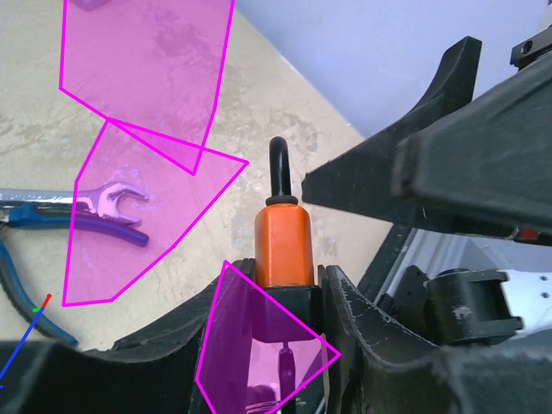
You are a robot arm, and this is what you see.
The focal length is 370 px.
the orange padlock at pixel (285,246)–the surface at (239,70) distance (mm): 495
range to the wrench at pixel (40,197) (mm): 347
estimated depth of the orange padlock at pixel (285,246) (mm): 114
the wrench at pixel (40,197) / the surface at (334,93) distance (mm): 484
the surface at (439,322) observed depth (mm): 360
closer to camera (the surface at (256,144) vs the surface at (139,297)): surface at (139,297)
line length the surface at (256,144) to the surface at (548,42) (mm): 385
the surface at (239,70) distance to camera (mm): 556
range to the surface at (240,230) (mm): 433
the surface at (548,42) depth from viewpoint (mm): 147
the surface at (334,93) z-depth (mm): 659
